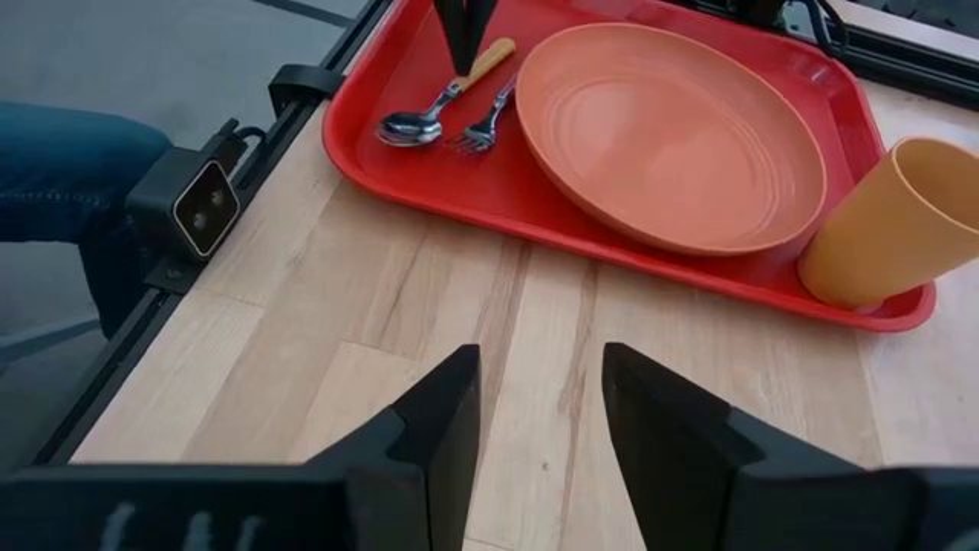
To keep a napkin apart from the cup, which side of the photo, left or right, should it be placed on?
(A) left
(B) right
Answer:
(A)
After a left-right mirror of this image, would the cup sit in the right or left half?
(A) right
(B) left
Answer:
(B)
